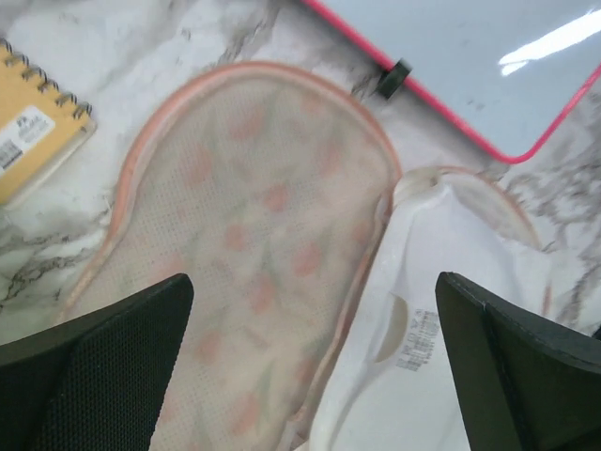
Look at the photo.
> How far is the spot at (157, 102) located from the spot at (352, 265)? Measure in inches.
7.5 in.
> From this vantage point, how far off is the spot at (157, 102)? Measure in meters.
0.308 m.
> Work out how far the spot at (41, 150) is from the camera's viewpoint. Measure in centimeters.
27.3 cm.
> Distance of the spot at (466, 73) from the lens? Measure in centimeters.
33.0 cm.
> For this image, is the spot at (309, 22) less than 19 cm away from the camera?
Nope.
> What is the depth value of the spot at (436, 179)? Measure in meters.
0.329 m.
